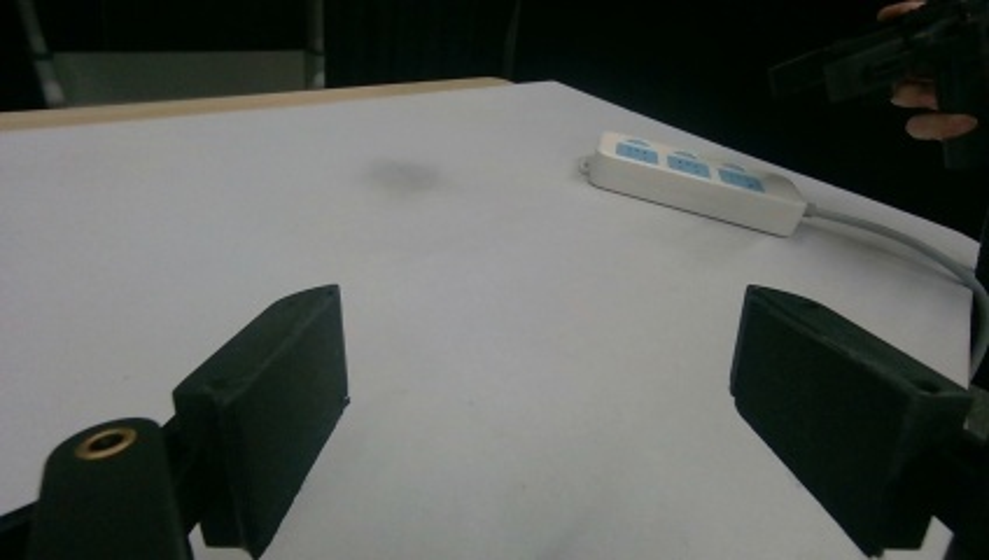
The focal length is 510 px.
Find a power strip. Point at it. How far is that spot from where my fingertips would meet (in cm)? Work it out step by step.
Where the fingertips would meet: pixel (540, 309), depth ≈ 11.2 cm
Power strip: pixel (640, 169), depth ≈ 39.1 cm
Forward = object depth - fingertip depth = 39.1 - 11.2 = 27.9 cm
Right of the fingertips ≈ 10.4 cm
Down from the fingertips ≈ -9.2 cm
Straight-line distance = sqrt(forward^2 + right^2 + down^2) = sqrt(27.9^2 + 10.4^2 + (-9.2)^2) = 31.2 cm
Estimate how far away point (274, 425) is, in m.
0.07
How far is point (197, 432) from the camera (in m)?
0.06
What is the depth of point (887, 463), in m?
0.07
